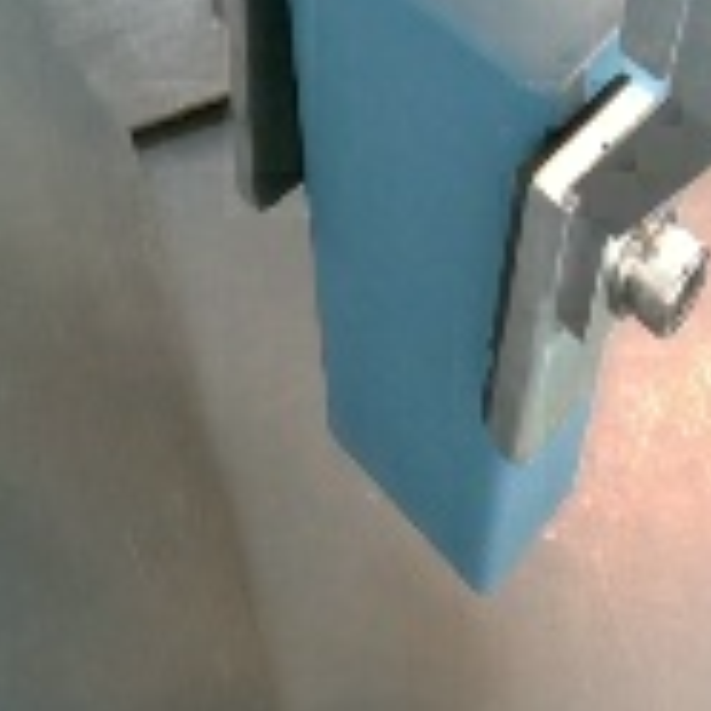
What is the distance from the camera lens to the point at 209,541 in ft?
0.808

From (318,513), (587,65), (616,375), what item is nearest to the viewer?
(587,65)

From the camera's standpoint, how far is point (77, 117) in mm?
319

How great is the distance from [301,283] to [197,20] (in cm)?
9.4

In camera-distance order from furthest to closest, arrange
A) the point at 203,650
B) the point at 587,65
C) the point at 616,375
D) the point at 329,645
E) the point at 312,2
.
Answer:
the point at 616,375 → the point at 329,645 → the point at 203,650 → the point at 312,2 → the point at 587,65

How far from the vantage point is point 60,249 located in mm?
267

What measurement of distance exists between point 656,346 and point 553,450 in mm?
125

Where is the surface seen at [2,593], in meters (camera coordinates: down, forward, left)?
(0.038, 0.185, 0.074)

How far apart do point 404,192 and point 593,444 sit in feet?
0.486

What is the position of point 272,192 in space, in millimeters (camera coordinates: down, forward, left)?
(-23, 171, 16)

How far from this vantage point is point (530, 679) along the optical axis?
239 millimetres

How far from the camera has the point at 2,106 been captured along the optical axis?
28.7 centimetres

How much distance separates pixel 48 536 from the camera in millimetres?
203

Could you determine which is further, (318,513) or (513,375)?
(318,513)

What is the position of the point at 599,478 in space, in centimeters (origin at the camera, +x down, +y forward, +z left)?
(2.8, 27.0, -7.3)

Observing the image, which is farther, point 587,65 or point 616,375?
point 616,375

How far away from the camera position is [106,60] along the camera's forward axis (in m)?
0.343

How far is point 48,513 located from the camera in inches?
8.15

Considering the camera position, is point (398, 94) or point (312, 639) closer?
point (398, 94)

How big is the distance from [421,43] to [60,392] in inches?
5.51

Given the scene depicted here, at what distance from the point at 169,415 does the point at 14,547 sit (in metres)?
0.075

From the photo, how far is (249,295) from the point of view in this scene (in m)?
0.312
